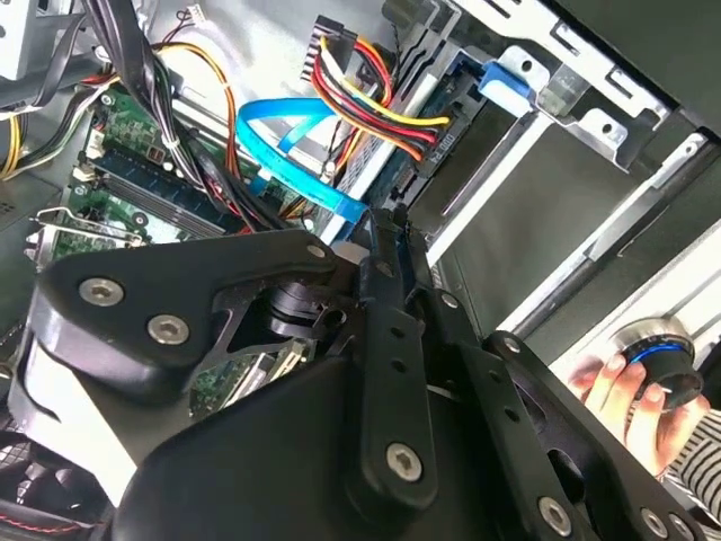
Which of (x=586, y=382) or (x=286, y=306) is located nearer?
(x=286, y=306)

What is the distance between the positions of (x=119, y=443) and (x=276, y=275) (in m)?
0.046

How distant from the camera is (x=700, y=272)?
36.5 cm

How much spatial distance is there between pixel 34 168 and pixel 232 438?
1.130 ft

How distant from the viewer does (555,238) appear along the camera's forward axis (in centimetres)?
21.1

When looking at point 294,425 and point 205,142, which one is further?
point 205,142

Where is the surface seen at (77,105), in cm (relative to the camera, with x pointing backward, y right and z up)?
(-28.0, -17.8, 10.3)

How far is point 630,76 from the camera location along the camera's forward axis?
13.0 centimetres

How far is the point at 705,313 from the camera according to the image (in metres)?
0.388

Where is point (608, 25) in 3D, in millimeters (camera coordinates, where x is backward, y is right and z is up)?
(-118, 67, 65)

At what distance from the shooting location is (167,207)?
0.302 metres

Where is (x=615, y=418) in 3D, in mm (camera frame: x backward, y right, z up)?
(-372, 216, -126)

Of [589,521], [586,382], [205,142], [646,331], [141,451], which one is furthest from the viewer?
[586,382]

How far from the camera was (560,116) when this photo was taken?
0.498 ft

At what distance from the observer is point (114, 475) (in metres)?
0.062

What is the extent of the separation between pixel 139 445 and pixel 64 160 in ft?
1.063

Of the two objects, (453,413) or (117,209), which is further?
(117,209)

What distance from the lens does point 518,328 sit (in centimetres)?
18.0

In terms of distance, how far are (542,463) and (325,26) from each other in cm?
14.7

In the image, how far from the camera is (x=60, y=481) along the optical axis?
0.303 meters

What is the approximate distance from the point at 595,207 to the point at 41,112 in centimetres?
34.0

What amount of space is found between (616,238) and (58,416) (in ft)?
0.547

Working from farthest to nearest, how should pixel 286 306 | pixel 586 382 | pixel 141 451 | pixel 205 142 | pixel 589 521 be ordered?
pixel 586 382 → pixel 205 142 → pixel 286 306 → pixel 589 521 → pixel 141 451
